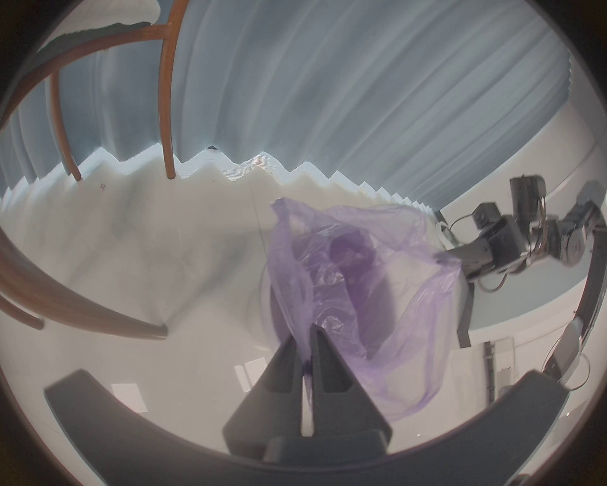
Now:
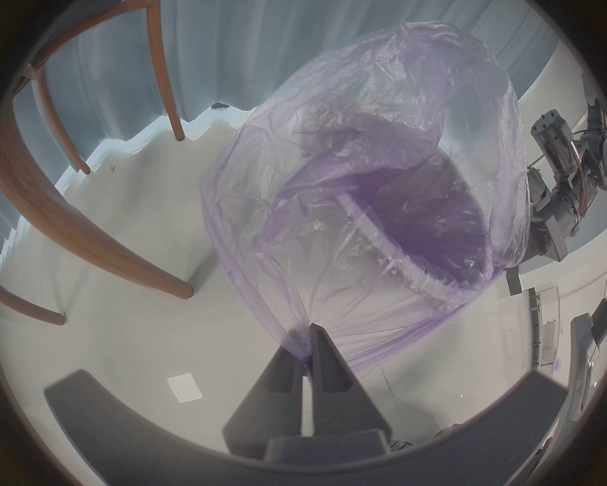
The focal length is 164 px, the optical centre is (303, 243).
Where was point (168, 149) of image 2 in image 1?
[157, 185]
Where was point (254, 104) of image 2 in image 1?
[245, 159]
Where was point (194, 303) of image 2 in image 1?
[167, 343]
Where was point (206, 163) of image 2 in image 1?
[191, 212]
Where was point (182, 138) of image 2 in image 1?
[173, 176]
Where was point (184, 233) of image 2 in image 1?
[164, 279]
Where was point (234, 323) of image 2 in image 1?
[199, 363]
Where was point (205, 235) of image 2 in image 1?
[181, 285]
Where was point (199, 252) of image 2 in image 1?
[175, 300]
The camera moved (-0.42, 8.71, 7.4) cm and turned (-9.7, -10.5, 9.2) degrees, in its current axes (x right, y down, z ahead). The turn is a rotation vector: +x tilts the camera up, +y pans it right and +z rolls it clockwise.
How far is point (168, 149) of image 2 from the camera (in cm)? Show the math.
Same point in image 1: (157, 185)
Lens distortion: too large to triangulate
Depth by eye ~ 32.3 cm
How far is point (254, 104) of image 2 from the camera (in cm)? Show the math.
Same point in image 1: (245, 159)
Lens distortion: too large to triangulate
Depth by eye ~ 39.2 cm
